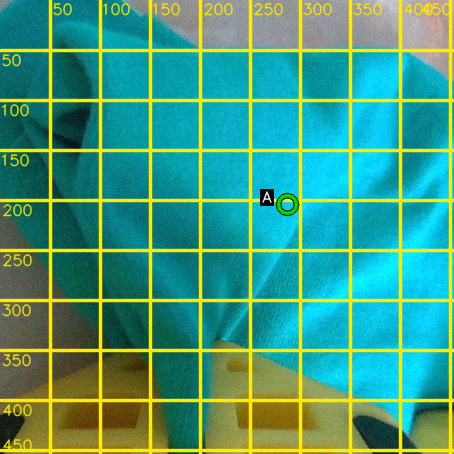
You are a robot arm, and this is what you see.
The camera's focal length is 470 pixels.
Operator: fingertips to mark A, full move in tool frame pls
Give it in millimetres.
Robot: 22 right, 25 up, 23 forward
